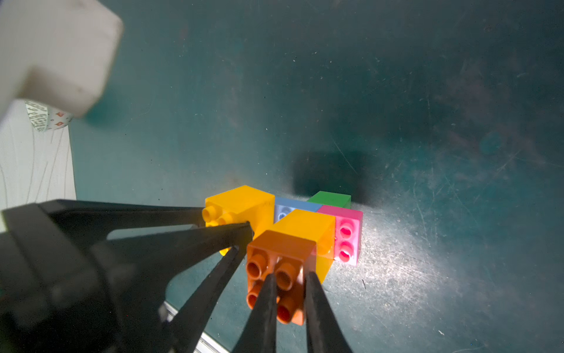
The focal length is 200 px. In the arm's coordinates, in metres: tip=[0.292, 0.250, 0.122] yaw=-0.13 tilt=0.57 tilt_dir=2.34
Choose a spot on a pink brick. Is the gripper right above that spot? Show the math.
Pink brick: pixel (347, 217)
Spot straight below the gripper: (286, 286)
Gap right in the picture ≈ 0.018 m
Gap up in the picture ≈ 0.021 m
Picture right, in the arm's axes = (cos(yaw), sin(yaw)) = (cos(-0.13), sin(-0.13)) = (0.992, -0.130)
Picture up, in the arm's axes = (-sin(yaw), cos(yaw)) = (0.130, 0.992)
Move = gap right * picture right + gap up * picture up = 0.018 * (0.992, -0.130) + 0.021 * (0.130, 0.992) = (0.021, 0.018) m
New position = tip + move = (0.292, 0.250) + (0.021, 0.018) = (0.313, 0.268) m
Distance to move = sqrt(0.021^2 + 0.018^2) = 0.028 m
Lined up (within 0.02 m)? 0.028 >= 0.02, so no
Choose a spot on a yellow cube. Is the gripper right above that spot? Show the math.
Yellow cube: pixel (241, 205)
Spot straight below the gripper: (286, 286)
Gap right in the picture ≈ -0.049 m
Gap up in the picture ≈ 0.025 m
Picture right, in the arm's axes = (cos(yaw), sin(yaw)) = (cos(-0.13), sin(-0.13)) = (0.992, -0.130)
Picture up, in the arm's axes = (-sin(yaw), cos(yaw)) = (0.130, 0.992)
Move = gap right * picture right + gap up * picture up = -0.049 * (0.992, -0.130) + 0.025 * (0.130, 0.992) = (-0.045, 0.031) m
New position = tip + move = (0.292, 0.250) + (-0.045, 0.031) = (0.247, 0.281) m
Distance to move = sqrt((-0.045)^2 + 0.031^2) = 0.055 m
Lined up (within 0.02 m)? 0.055 >= 0.02, so no
